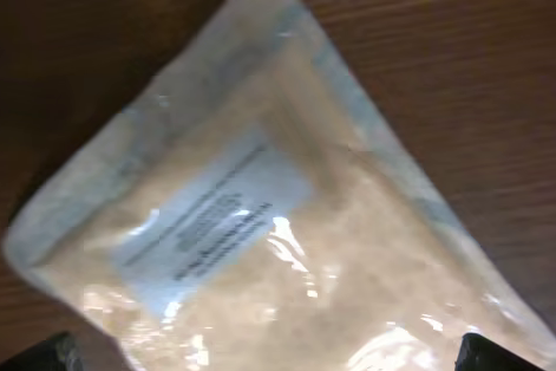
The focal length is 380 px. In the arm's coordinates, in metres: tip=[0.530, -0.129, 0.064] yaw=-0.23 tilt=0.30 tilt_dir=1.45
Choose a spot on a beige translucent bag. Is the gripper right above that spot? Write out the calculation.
Beige translucent bag: pixel (242, 230)
Where the gripper would land: (274, 282)
Gap right in the picture ≈ -0.012 m
Gap up in the picture ≈ 0.021 m
Picture right, in the arm's axes = (cos(yaw), sin(yaw)) = (cos(-0.23), sin(-0.23)) = (0.974, -0.228)
Picture up, in the arm's axes = (-sin(yaw), cos(yaw)) = (0.228, 0.974)
Move = gap right × picture right + gap up × picture up = -0.012 × (0.974, -0.228) + 0.021 × (0.228, 0.974) = (-0.007, 0.023) m
Goal = tip + move = (0.530, -0.129) + (-0.007, 0.023) = (0.523, -0.106) m
Length of the move = √((-0.007)² + 0.023²) = 0.024 m
Lined up (within 0.02 m)? 0.024 ≥ 0.02, so no
